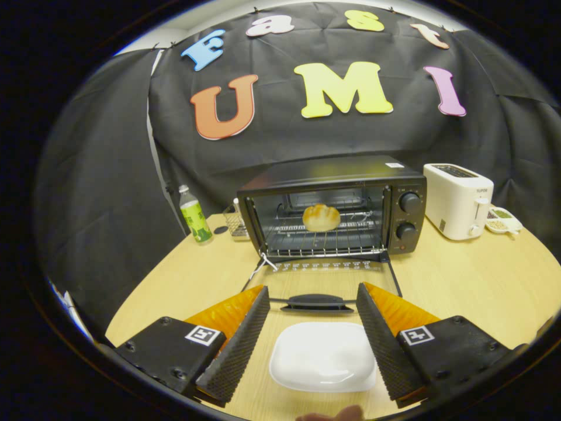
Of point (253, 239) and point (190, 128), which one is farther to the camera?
point (190, 128)

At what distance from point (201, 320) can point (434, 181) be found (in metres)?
0.528

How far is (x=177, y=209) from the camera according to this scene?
0.897m

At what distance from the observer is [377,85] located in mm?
505

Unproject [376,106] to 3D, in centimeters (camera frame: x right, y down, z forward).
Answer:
(32.7, -45.0, 54.0)

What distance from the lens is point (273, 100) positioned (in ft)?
2.024

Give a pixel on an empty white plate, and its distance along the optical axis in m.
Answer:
(324,356), 0.176 m

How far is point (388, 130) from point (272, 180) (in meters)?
0.522

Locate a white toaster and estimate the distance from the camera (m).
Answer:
(458, 200), 0.266 m

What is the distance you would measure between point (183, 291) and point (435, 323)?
1.552 ft

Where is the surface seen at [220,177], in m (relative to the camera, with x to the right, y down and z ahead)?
(-0.256, -0.157, 0.761)

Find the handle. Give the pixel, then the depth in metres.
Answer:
(315, 303), 0.235 metres

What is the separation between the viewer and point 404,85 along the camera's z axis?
466 mm

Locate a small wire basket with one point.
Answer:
[235, 223]

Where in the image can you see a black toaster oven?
(333,204)

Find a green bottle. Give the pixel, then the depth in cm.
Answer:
[194, 214], 52.4 cm

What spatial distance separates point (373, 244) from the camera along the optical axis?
33.8cm

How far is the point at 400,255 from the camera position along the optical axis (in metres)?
0.334

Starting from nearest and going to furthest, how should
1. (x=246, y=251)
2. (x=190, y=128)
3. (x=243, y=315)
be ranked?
(x=243, y=315) < (x=246, y=251) < (x=190, y=128)

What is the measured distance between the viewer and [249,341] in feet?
0.288

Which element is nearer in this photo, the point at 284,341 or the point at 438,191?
the point at 284,341

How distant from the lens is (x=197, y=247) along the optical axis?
22.28 inches

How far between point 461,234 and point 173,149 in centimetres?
109.5
